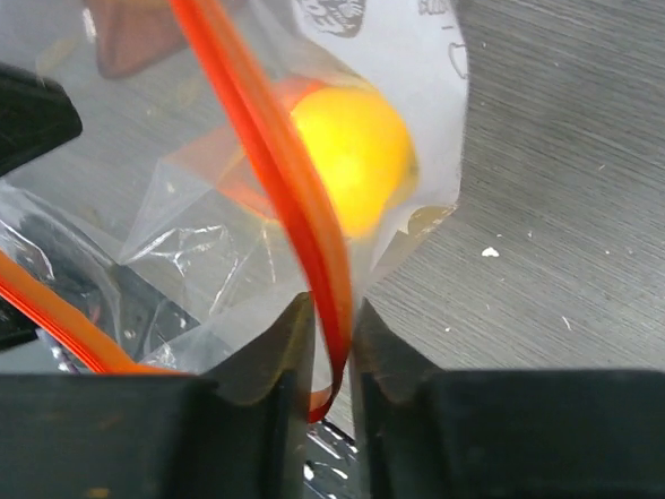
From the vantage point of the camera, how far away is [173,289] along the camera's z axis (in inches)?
16.37

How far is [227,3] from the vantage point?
1.114ft

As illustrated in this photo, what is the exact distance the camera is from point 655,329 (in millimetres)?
261

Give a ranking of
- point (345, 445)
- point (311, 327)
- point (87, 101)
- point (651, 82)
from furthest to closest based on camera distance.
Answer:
point (87, 101) → point (345, 445) → point (651, 82) → point (311, 327)

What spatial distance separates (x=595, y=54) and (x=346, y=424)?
314 mm

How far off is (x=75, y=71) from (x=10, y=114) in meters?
0.355

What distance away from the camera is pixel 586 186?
264 mm

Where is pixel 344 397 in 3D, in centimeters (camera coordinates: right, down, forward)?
(1.0, 12.2, 36.4)

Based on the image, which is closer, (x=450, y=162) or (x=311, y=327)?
(x=311, y=327)

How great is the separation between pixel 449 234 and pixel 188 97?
0.806 ft

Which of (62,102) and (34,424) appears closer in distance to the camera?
(34,424)

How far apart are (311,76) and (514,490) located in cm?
32.4

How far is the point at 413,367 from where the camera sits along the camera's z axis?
85 millimetres

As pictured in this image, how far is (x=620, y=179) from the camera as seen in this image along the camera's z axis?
256 millimetres

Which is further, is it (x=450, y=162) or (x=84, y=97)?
(x=84, y=97)

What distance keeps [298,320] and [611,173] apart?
0.232 metres

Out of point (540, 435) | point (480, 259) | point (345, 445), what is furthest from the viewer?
point (345, 445)

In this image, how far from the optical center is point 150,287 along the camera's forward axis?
1.403 ft

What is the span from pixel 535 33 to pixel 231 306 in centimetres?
30.4

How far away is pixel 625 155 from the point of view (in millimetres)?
252

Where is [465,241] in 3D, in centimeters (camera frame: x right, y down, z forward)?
(9.0, -0.5, 30.0)

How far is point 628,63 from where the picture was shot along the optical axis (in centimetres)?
24.5

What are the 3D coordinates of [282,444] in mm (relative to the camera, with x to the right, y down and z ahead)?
(-7, 29, 65)
